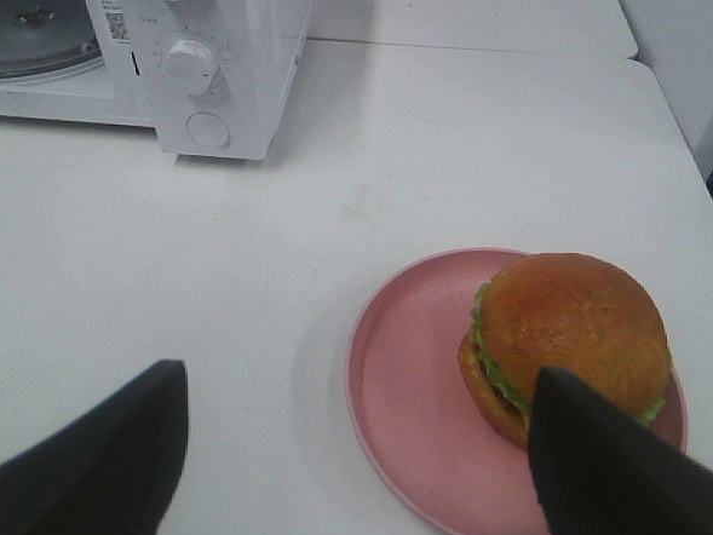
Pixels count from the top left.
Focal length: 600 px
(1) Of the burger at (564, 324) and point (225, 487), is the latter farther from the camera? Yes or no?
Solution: Yes
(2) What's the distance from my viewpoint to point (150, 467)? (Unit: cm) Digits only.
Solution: 9.9
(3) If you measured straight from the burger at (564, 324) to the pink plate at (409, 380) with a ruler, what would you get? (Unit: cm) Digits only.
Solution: 11.8
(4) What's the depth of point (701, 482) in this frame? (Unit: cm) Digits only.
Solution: 8.3
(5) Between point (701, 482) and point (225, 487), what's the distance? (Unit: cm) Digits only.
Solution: 31.0
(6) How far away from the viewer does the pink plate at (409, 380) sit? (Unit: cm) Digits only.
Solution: 38.6
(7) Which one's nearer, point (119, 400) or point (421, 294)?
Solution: point (119, 400)
